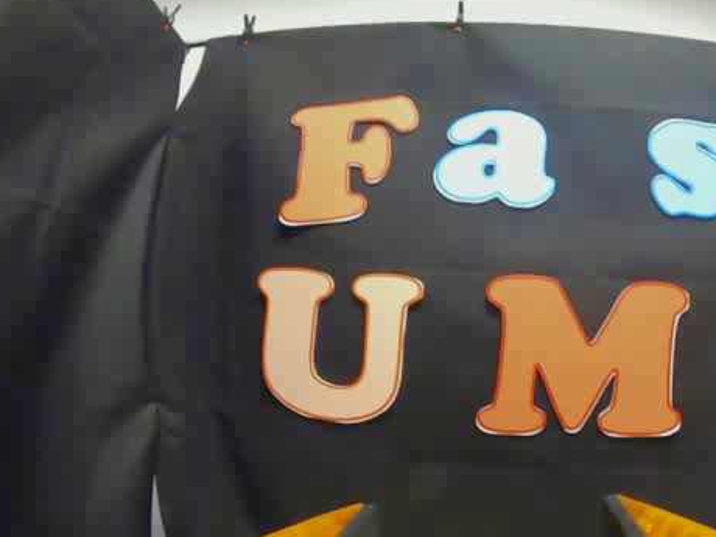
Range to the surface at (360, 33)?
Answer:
It's 1.047m away.
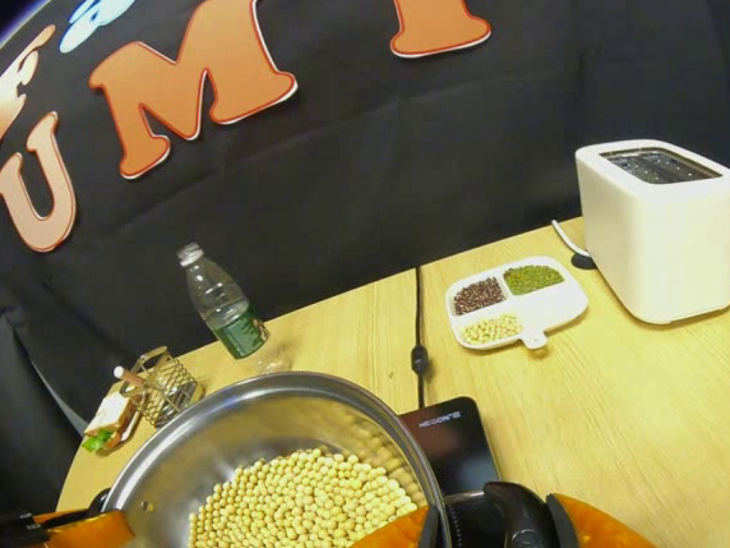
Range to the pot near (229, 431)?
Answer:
It's 0.286m away.
